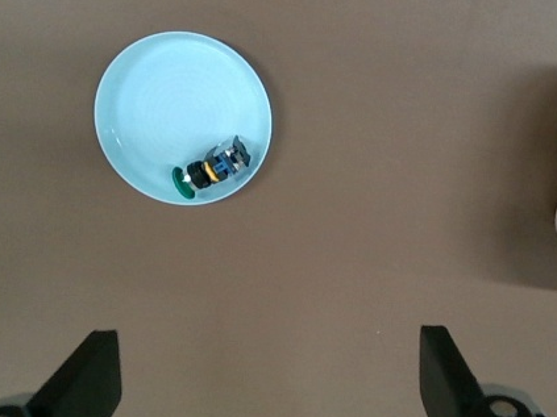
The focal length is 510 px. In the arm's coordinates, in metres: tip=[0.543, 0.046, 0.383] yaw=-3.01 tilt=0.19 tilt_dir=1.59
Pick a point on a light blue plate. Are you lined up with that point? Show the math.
Light blue plate: pixel (144, 107)
Going straight down, the gripper lands at: (302, 103)
Gap right in the image ~ -0.168 m
Gap up in the image ~ 0.000 m
Image right, in the arm's axes = (cos(yaw), sin(yaw)) = (cos(-3.01), sin(-3.01)) = (-0.991, -0.131)
Image up, in the arm's axes = (-sin(yaw), cos(yaw)) = (0.131, -0.991)
Move = gap right * image right + gap up * image up = -0.168 * (-0.991, -0.131) + 0.000 * (0.131, -0.991) = (0.166, 0.022) m
New position = tip + move = (0.543, 0.046) + (0.166, 0.022) = (0.709, 0.068) m
Distance to move = sqrt(0.166**2 + 0.022**2) = 0.167 m
Lined up (within 0.02 m)? 0.167 >= 0.02, so no
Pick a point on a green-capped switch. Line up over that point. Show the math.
Green-capped switch: pixel (212, 170)
Going straight down, the gripper lands at: (302, 103)
Gap right in the image ~ -0.093 m
Gap up in the image ~ -0.060 m
Image right, in the arm's axes = (cos(yaw), sin(yaw)) = (cos(-3.01), sin(-3.01)) = (-0.991, -0.131)
Image up, in the arm's axes = (-sin(yaw), cos(yaw)) = (0.131, -0.991)
Move = gap right * image right + gap up * image up = -0.093 * (-0.991, -0.131) + (-0.060) * (0.131, -0.991) = (0.084, 0.072) m
New position = tip + move = (0.543, 0.046) + (0.084, 0.072) = (0.627, 0.118) m
Distance to move = sqrt(0.084**2 + 0.072**2) = 0.111 m
Already lined up (within 0.02 m)? 0.111 >= 0.02, so no
